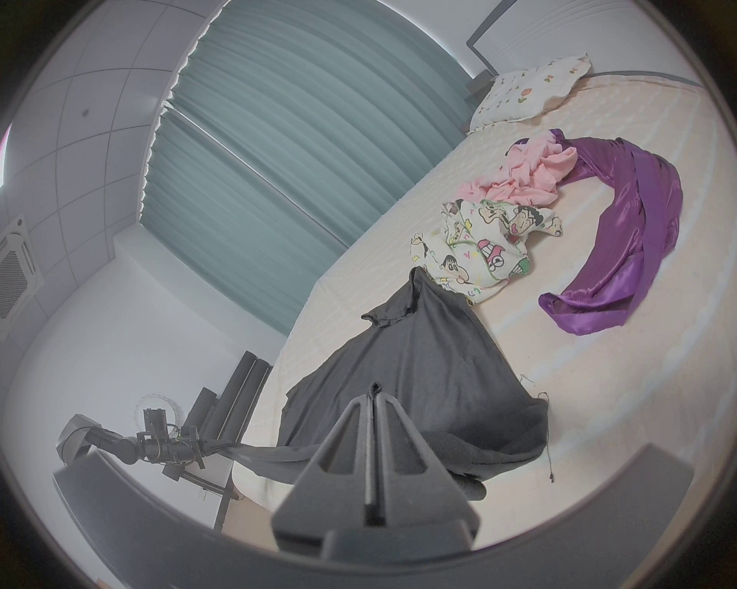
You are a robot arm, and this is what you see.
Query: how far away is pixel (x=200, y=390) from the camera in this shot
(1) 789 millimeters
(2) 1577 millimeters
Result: (2) 1577 millimeters
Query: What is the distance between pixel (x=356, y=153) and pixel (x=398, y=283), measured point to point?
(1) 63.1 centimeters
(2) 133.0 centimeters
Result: (2) 133.0 centimeters
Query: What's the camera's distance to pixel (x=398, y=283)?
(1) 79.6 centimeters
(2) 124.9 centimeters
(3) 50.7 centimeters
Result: (3) 50.7 centimeters
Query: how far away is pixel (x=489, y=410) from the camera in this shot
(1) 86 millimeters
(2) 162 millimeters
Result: (2) 162 millimeters
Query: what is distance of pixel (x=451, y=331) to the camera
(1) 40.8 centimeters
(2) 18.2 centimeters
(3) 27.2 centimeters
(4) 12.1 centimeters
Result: (3) 27.2 centimeters
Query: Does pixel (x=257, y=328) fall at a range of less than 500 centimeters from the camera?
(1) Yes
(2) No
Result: (1) Yes
